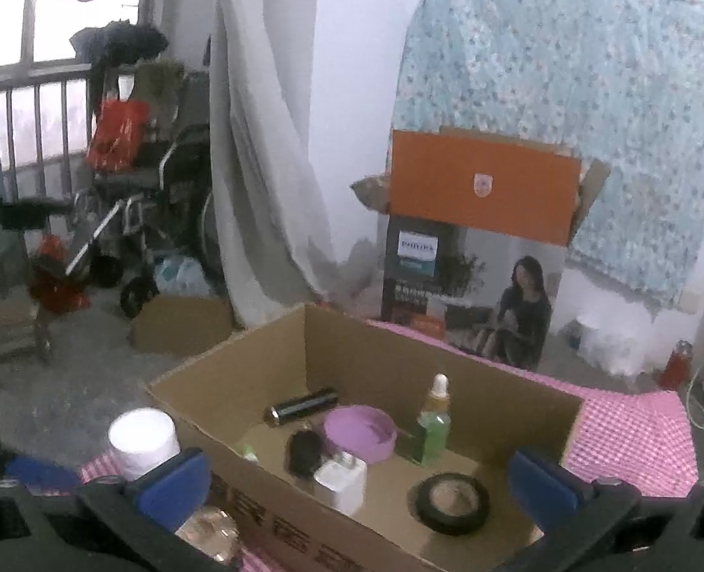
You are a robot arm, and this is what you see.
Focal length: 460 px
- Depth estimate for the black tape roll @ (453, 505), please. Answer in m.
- 0.373m or so.
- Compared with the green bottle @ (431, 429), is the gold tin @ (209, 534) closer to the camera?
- Yes.
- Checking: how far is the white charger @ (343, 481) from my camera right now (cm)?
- I'd say 33.9cm.
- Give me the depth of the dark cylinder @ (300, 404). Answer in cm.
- Approximately 47.4cm.
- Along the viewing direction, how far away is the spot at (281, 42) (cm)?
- Looks like 123.5cm.
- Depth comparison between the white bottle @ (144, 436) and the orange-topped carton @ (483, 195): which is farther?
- The orange-topped carton is farther.
